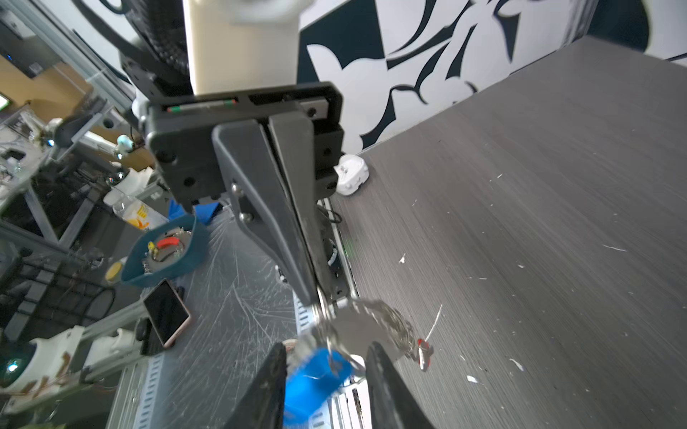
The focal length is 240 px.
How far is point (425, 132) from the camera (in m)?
0.610
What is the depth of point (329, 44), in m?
0.532
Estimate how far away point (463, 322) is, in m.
0.364
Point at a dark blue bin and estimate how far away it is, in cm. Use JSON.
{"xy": [134, 277], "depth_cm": 66.8}
